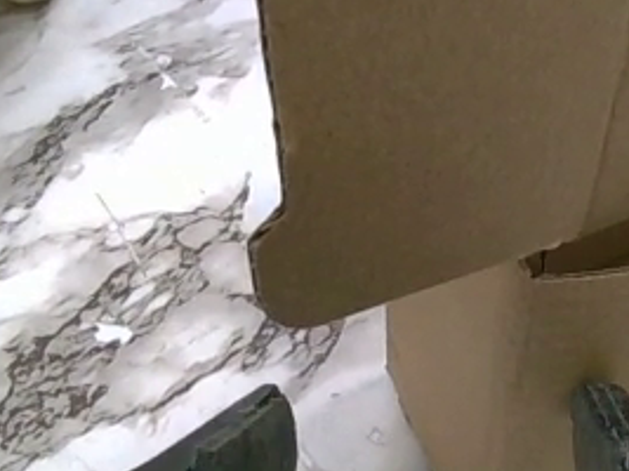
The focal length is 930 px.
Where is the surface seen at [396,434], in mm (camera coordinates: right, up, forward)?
(19, -46, 213)

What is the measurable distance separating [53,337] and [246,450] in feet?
0.42

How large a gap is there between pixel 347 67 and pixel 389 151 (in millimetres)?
12

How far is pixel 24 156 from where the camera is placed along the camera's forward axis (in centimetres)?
27.0

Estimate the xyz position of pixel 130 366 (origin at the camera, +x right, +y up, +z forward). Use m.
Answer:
(-0.043, -0.031, 0.228)

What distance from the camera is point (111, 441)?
0.710 ft

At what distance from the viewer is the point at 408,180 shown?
0.315 ft

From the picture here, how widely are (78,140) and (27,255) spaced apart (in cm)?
4.0

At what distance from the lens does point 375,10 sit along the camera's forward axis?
0.264 feet

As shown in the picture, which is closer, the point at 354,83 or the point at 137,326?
the point at 354,83

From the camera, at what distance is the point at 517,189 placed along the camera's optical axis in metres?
0.10

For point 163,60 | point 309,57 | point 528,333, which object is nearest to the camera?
point 309,57

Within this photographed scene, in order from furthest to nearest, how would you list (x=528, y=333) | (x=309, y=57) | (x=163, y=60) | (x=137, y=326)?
(x=163, y=60)
(x=137, y=326)
(x=528, y=333)
(x=309, y=57)

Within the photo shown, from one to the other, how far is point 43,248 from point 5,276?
12 mm

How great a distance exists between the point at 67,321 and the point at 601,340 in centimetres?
14.3

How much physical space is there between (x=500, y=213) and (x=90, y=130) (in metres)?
0.19

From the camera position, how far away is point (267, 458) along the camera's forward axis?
12.9 centimetres

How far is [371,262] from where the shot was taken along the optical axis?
102mm

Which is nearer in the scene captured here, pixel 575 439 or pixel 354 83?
pixel 354 83

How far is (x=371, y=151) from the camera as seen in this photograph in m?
0.09

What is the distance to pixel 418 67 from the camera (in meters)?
0.09

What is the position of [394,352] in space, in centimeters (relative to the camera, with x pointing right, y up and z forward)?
(1.8, -2.6, 20.5)
